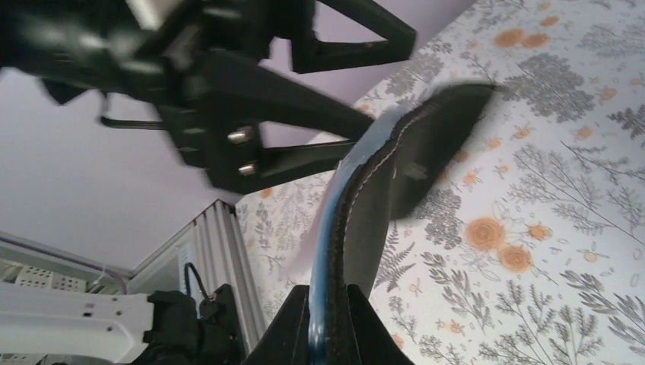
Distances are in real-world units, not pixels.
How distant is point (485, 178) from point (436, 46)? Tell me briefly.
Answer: Somewhere around 29 centimetres.
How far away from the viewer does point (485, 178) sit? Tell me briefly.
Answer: 41 centimetres, roughly.
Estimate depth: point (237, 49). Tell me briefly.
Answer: 14 centimetres from the camera.
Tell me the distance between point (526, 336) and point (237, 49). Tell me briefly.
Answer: Roughly 35 centimetres in a straight line.
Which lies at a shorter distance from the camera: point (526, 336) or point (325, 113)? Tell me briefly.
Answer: It looks like point (325, 113) is nearer.
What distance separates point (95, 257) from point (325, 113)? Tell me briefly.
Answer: Approximately 77 centimetres.
